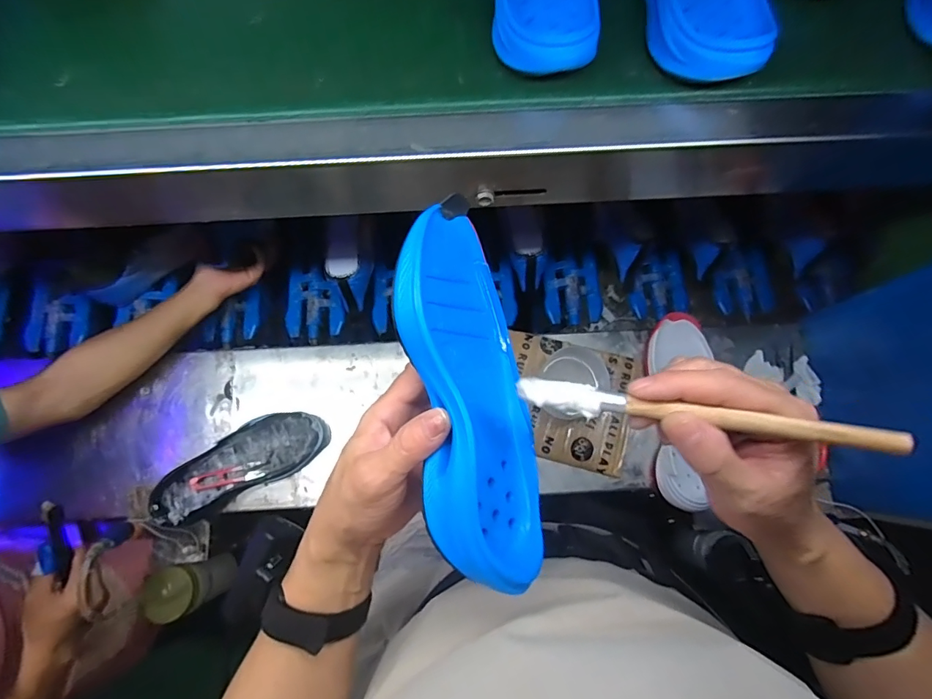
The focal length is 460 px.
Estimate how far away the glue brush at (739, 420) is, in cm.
24.2
